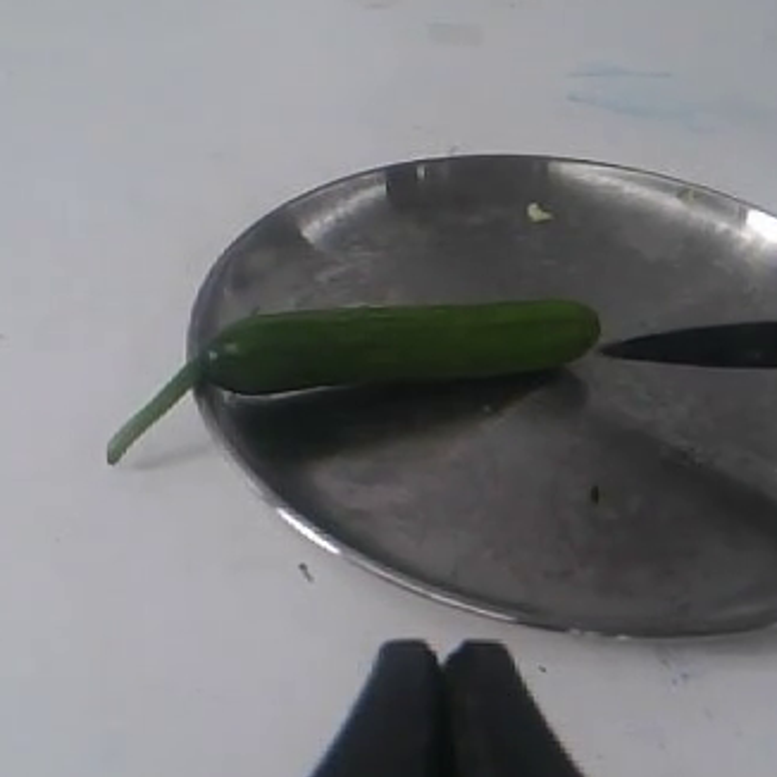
Which side of the image would the plate at (604,496) move toward on its way to the green vegetable, the left or the right?
left
If the robot picked up the green vegetable and carried it over to the plate at (604,496), would it move up or down in the image?
down
Would moving the gripper ahead by 10 centimetres carry its fingertips past the plate at (604,496)?
No
